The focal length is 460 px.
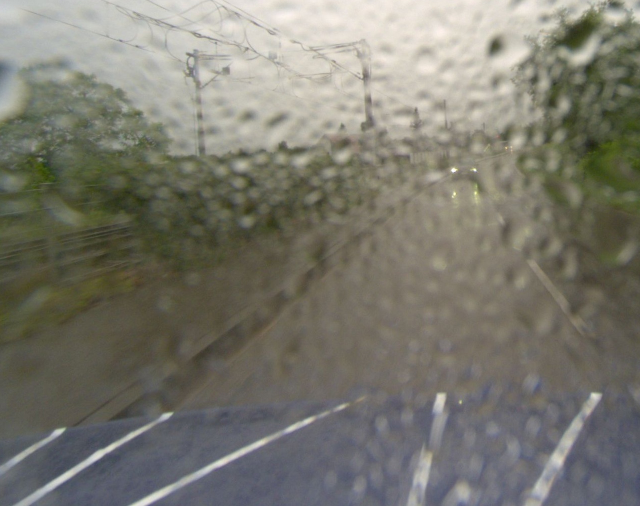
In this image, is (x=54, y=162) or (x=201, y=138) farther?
(x=54, y=162)

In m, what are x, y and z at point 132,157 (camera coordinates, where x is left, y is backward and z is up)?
(13.38, -38.38, 7.42)

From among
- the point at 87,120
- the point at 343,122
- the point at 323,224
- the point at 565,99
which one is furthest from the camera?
the point at 343,122

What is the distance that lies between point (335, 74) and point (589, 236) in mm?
15273

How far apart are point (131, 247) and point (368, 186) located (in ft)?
35.7

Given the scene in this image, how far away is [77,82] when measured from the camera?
34.8 metres

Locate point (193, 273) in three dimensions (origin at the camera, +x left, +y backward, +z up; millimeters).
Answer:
(1640, -7282, -218)

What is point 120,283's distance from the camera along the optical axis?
6.62m

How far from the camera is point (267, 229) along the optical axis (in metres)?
9.60

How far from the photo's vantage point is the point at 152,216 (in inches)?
276

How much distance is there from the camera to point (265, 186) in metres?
9.50

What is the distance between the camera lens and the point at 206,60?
22791 millimetres

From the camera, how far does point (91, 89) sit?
38.0m

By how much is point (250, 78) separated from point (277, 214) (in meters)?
14.2

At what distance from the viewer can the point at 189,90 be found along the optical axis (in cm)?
2301

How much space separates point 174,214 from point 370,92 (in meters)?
15.2

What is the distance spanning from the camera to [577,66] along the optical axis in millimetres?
17994

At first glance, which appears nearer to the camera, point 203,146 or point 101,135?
point 203,146

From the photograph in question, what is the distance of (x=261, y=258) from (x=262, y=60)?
10.6m

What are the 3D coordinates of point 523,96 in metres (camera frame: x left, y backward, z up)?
(-11.82, -24.00, 8.98)

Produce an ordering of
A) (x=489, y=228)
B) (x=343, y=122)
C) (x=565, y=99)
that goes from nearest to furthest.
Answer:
(x=489, y=228)
(x=565, y=99)
(x=343, y=122)

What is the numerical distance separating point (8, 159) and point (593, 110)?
42.1 metres
